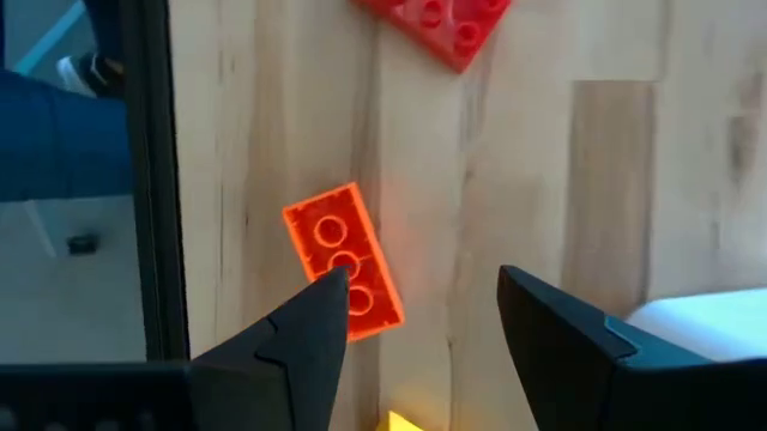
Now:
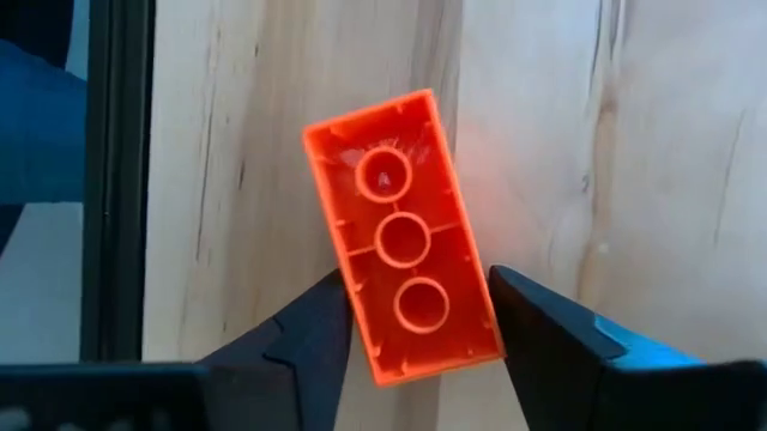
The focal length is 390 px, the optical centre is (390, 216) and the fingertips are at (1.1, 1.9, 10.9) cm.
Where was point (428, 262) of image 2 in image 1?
[359, 277]
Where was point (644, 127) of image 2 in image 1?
[489, 185]
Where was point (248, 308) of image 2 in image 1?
[258, 300]
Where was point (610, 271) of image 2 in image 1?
[473, 267]
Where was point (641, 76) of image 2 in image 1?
[488, 156]
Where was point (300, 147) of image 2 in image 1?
[281, 218]
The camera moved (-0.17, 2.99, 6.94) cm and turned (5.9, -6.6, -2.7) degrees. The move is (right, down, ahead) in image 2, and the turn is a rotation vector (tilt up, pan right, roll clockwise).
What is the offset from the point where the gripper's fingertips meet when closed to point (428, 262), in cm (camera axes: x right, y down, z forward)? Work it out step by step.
Same point in image 1: (359, 277)
Lens distortion: small
Corrected for the turn = (359, 277) rotated by (-5.9, 6.6, 2.7) degrees = (400, 318)
Shift in y = 318 − 262 = 56 px
Pixels from centre = 318 − 216 = 102 px
Depth = (focal length × move down − pixels from centre × move ahead) ÷ shift = (390 × 2.99 − 102 × 6.94) ÷ 56 = (1166.1 − 707.88) ÷ 56 = 458.22 ÷ 56 = 8.2 cm
Right of the camera = (x − centre x) × depth ÷ focal length = (428 − 390) × 8.2 ÷ 390 = 0.8 cm
Down from the camera = (y − centre y) × depth ÷ focal length = (262 − 216) × 8.2 ÷ 390 = 1.0 cm
From the fingertips = (right, down, depth) − fingertips = (0.8, 1.0, 8.2) − (1.1, 1.9, 10.9) = (-0.3, -0.9, -2.7) cm
Would the fingertips close on that exact spot? maybe
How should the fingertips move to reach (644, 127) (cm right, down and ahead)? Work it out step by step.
Same point in image 1: (489, 185)
Lens distortion: small
Corrected for the turn = (489, 185) rotated by (-5.9, 6.6, 2.7) degrees = (539, 231)
Shift in x = 539 − 644 = -105 px
Pixels from centre = 539 − 390 = 149 px
Depth = (focal length × move right − pixels from centre × move ahead) ÷ shift = (390 × (-0.17) − 149 × 6.94) ÷ (-105) = (-66.3 − 1034.06) ÷ (-105) = -1100.36 ÷ (-105) = 10.5 cm
Right of the camera = (x − centre x) × depth ÷ focal length = (644 − 390) × 10.5 ÷ 390 = 6.8 cm
Down from the camera = (y − centre y) × depth ÷ focal length = (127 − 216) × 10.5 ÷ 390 = -2.4 cm
From the fingertips = (right, down, depth) − fingertips = (6.8, -2.4, 10.5) − (1.1, 1.9, 10.9) = (5.7, -4.3, -0.4) cm
Would the fingertips close on that exact spot? no
